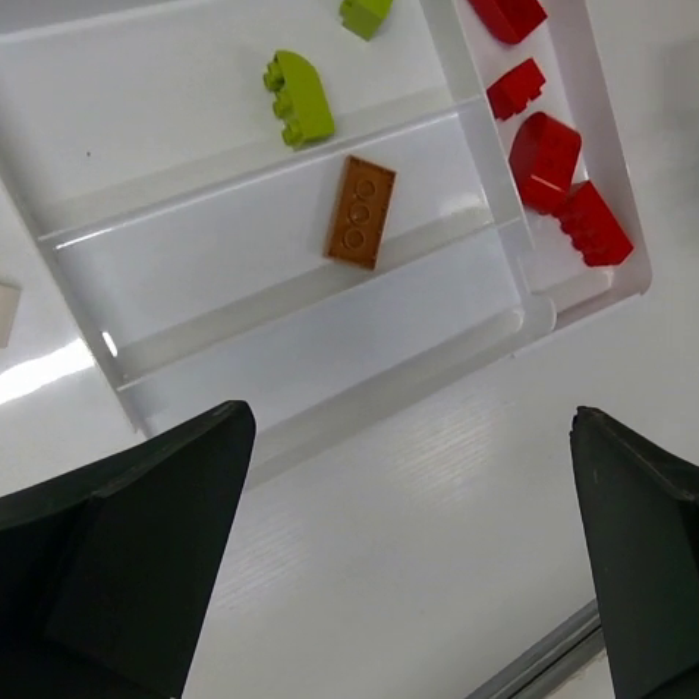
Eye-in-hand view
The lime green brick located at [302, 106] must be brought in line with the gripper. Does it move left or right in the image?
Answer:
right
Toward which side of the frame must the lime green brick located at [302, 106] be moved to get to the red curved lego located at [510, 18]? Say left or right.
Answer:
right
